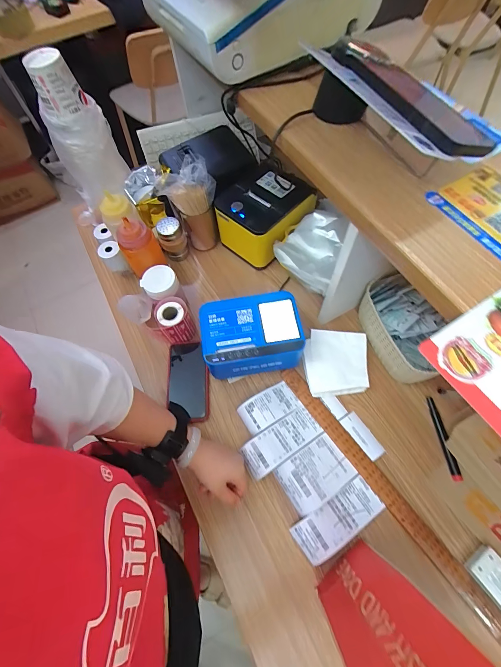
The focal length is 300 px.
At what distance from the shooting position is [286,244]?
63.2cm

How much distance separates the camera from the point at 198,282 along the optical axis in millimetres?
784

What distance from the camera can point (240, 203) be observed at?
25.84 inches

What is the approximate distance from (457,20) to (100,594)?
7.843 ft

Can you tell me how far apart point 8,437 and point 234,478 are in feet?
1.095

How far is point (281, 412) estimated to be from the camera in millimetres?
524

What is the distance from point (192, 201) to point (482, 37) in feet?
7.181

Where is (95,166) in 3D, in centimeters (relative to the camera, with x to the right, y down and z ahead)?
(-42.8, -46.0, 82.3)

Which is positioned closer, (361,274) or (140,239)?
(361,274)

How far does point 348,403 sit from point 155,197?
65.7 cm

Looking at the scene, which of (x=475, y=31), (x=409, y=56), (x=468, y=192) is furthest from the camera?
(x=409, y=56)

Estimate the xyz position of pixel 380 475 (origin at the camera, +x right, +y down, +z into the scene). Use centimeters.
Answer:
(21.1, 23.0, 48.3)

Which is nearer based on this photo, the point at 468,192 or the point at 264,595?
the point at 468,192

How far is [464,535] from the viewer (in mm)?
436

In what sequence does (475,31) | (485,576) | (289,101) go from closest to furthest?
(485,576)
(289,101)
(475,31)

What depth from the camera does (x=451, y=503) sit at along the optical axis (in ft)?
1.499

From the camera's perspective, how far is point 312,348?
0.554m

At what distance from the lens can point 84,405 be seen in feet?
1.006

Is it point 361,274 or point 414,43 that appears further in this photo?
point 414,43

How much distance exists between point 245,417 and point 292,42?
590 millimetres

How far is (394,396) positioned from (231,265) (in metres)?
0.475

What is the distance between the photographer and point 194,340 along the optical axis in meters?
0.623

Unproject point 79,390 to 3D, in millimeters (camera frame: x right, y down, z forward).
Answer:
(-175, 58, 305)
